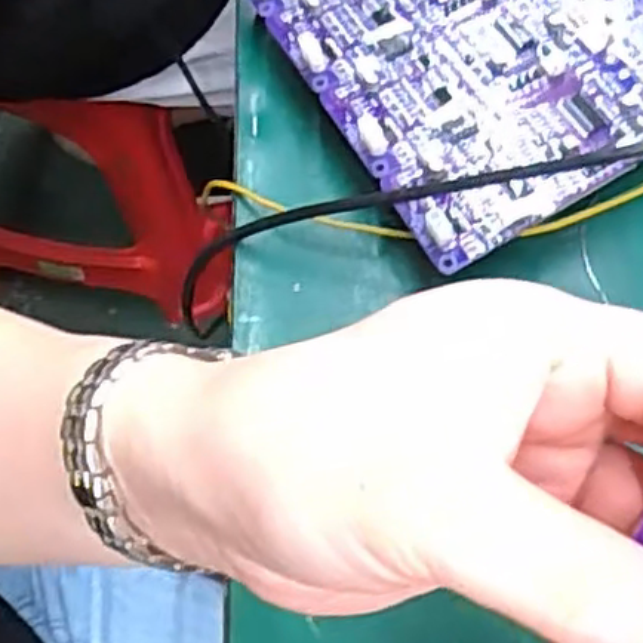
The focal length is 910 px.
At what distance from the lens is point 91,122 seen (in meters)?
0.854

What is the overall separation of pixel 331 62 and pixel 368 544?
0.241 meters

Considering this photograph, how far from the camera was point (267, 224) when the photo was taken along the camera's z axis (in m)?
0.352

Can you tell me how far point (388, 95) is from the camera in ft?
1.152

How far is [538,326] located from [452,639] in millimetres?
151

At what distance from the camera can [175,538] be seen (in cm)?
22.1

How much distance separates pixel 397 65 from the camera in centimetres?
35.6

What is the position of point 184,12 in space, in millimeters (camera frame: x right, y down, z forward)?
(-104, -237, 680)

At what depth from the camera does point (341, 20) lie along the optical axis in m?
0.369

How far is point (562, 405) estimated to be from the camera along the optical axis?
18.7 centimetres

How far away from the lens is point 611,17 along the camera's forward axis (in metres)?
0.357

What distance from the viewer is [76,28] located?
65.9cm

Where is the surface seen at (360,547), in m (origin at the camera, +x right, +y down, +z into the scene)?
(0.008, 0.038, 0.168)

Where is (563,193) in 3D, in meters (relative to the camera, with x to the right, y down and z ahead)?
(0.091, -0.048, 0.332)
